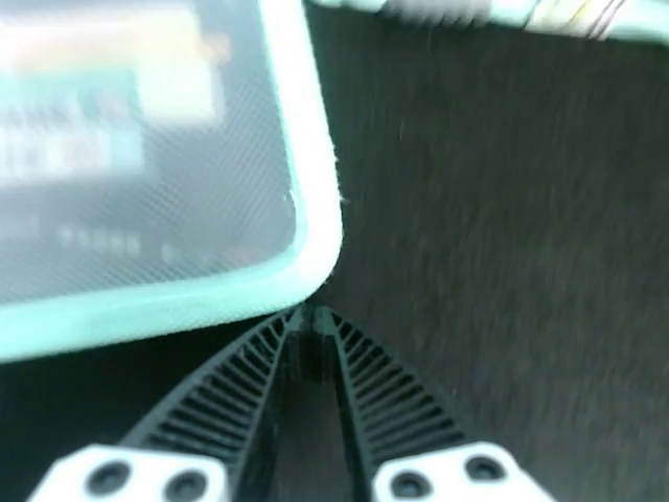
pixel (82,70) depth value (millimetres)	159
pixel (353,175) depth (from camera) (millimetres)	163
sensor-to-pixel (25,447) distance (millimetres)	142
